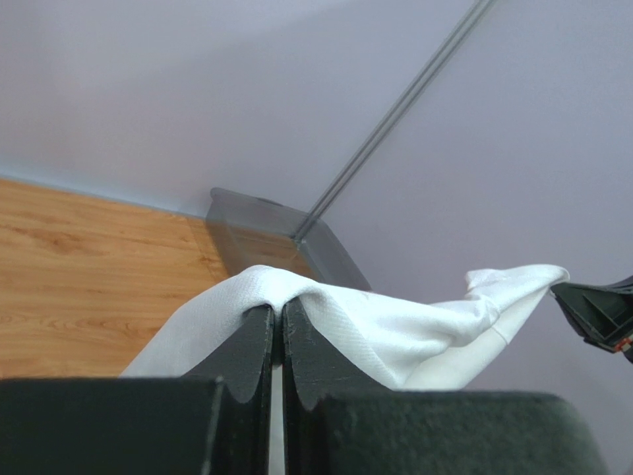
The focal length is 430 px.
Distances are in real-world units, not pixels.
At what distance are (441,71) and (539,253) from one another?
0.503 meters

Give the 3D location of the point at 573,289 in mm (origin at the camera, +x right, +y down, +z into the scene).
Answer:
(297, 60, 518)

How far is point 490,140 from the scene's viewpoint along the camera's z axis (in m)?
0.988

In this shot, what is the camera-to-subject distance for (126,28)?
696 mm

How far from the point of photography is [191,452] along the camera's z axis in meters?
0.029

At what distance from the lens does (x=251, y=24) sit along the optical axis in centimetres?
80.5

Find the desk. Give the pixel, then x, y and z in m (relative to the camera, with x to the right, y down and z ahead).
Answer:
[3,267], at (-0.472, 0.045, 0.603)

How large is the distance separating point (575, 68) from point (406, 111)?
38.1 cm

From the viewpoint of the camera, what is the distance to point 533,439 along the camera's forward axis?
31 millimetres

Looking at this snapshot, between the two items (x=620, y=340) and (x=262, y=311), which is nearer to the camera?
(x=262, y=311)

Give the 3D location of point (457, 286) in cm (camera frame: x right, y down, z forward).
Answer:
(31.8, 11.2, 100.3)

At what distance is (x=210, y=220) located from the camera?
3.500 ft

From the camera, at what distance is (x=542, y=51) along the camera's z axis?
93.2cm

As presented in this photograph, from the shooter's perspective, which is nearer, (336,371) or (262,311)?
(336,371)

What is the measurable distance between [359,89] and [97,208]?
0.663 meters

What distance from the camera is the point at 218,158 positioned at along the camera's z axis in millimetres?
986

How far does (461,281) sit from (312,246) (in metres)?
0.461

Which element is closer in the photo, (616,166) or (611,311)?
(611,311)
